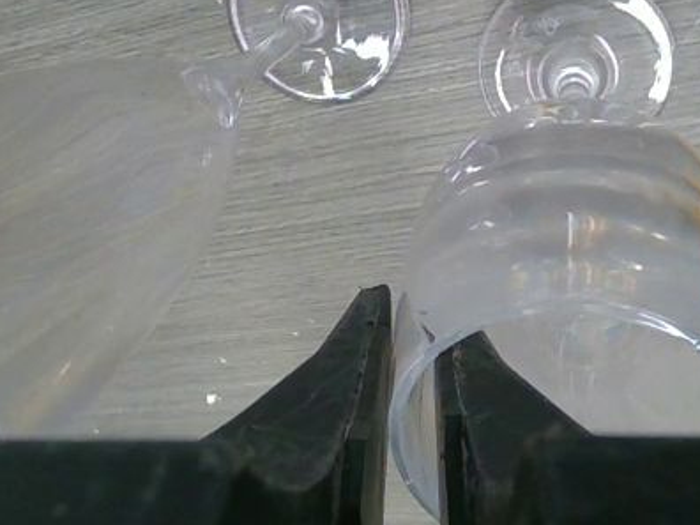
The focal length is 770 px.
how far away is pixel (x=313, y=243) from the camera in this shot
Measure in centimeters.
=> 33.3 cm.
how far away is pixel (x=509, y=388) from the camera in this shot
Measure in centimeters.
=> 9.3 cm.
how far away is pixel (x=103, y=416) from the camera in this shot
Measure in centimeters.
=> 43.1 cm.
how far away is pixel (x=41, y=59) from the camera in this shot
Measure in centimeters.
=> 32.3 cm.
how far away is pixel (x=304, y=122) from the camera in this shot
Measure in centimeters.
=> 30.4 cm.
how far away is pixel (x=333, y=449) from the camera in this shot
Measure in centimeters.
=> 7.2 cm.
